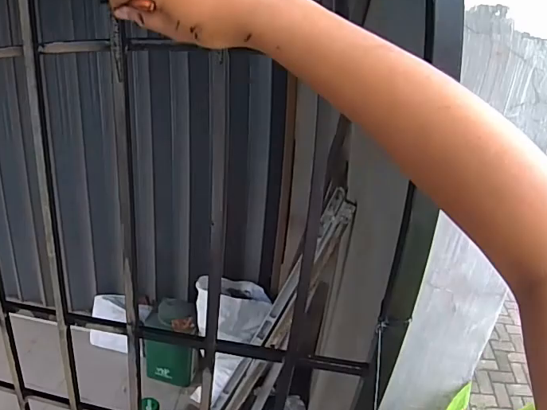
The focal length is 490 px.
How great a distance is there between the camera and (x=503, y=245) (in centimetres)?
26.2

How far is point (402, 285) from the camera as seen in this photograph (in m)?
0.57

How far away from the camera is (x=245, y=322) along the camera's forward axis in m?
2.10

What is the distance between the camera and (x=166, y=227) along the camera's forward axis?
7.163 ft

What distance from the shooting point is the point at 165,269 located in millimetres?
2228

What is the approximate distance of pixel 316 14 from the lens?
0.34m

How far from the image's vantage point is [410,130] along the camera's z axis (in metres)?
0.29

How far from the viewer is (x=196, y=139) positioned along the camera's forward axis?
6.895 feet

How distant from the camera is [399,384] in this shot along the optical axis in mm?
739

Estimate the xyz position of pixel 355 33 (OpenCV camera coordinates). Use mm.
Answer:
(62, -117, 323)
